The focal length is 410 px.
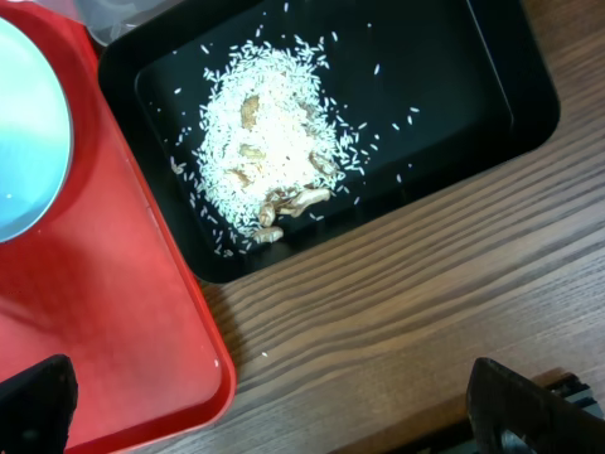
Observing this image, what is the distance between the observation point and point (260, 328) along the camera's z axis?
1.118ft

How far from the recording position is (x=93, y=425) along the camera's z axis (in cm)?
36.0

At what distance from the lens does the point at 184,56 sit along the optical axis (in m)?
0.305

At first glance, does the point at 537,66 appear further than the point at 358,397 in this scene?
No

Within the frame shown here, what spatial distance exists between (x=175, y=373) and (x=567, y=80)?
1.247 ft

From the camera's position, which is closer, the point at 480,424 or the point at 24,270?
the point at 480,424

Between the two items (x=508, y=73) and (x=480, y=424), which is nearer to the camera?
(x=480, y=424)

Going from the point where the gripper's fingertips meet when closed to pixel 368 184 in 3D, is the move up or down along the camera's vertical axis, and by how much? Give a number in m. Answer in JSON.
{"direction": "up", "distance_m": 0.067}

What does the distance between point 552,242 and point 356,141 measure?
16.7 centimetres

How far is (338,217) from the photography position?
0.318 m

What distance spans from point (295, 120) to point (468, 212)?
0.148m

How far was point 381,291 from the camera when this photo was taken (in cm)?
33.3

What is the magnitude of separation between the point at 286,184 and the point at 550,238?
20.3 cm

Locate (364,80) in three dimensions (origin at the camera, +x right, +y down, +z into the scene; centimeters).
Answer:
(4.5, -10.8, 30.4)

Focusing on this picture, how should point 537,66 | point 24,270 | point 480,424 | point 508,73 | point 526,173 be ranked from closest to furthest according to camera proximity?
point 480,424 → point 537,66 → point 508,73 → point 526,173 → point 24,270

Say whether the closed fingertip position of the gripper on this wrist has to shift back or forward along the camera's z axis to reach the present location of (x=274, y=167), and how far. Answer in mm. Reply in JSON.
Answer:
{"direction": "forward", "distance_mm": 217}

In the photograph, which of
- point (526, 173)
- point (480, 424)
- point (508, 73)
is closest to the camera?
point (480, 424)

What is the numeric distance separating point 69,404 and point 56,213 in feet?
0.951

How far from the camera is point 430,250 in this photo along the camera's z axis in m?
0.326

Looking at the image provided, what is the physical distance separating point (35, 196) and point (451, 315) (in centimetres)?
35.2

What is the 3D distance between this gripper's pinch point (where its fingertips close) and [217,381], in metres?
0.280

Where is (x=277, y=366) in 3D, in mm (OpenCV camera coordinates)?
(-21, 118, 346)

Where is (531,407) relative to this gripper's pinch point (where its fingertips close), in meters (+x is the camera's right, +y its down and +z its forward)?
(0.048, -0.002, -0.019)

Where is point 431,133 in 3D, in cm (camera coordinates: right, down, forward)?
(9.5, -6.9, 30.9)

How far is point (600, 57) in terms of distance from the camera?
11.78 inches

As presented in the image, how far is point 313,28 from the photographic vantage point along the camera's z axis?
29.9cm

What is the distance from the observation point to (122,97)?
296 mm
